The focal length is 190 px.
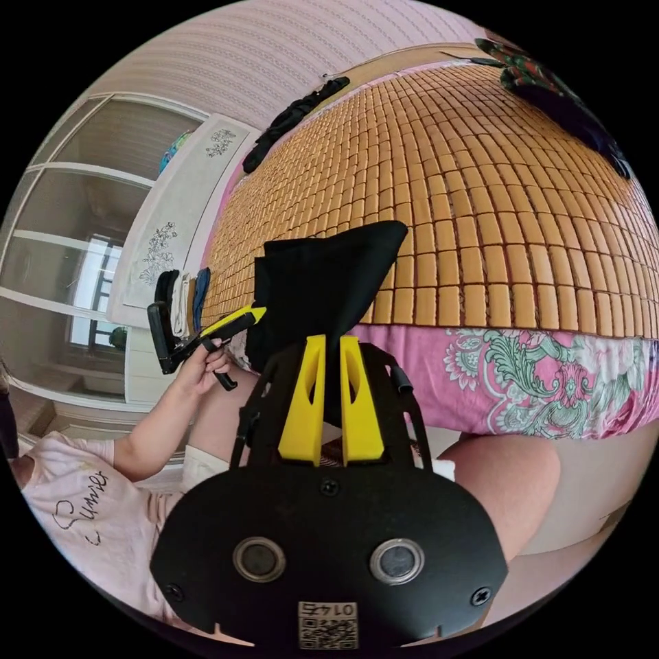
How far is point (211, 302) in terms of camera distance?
0.714 meters

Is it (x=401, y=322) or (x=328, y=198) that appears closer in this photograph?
(x=401, y=322)

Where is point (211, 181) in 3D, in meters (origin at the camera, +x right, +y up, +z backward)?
(-0.878, 1.145, -0.983)

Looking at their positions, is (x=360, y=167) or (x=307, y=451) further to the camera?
(x=360, y=167)

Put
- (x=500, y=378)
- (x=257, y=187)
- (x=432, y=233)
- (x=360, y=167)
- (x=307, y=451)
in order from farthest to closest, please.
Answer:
(x=257, y=187) → (x=360, y=167) → (x=432, y=233) → (x=500, y=378) → (x=307, y=451)

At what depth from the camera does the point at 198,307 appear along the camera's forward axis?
30.28 inches

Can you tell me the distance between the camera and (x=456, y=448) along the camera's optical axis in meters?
0.169

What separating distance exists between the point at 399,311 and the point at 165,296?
3.177 ft

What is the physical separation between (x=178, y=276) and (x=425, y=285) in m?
0.981

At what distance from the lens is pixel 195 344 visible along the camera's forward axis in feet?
0.882

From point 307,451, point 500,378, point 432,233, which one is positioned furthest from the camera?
point 432,233

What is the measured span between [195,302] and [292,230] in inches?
26.89

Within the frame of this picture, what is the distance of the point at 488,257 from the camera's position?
146mm

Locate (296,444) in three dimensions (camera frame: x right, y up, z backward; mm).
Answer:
(-12, -37, -60)

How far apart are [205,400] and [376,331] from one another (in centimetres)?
40.1

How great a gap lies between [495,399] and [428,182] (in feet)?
0.909

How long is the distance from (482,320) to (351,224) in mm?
231

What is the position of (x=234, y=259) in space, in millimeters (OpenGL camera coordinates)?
(-333, 269, -588)

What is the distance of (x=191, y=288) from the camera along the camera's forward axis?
0.752 m

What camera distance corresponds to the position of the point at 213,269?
791 mm

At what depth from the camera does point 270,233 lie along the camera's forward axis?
0.443 metres

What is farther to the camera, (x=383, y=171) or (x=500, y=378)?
(x=383, y=171)

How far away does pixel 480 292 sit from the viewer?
0.151 m
